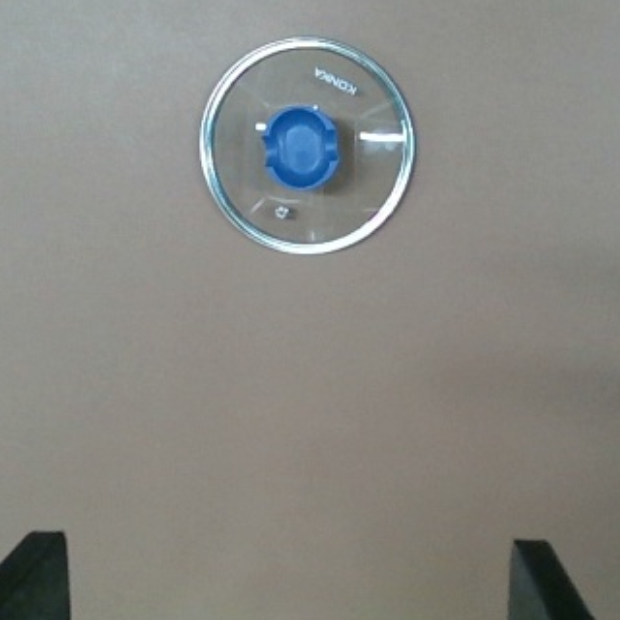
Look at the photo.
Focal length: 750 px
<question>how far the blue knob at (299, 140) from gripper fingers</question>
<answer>43.1 cm</answer>
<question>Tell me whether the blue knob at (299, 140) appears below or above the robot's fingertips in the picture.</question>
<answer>above</answer>
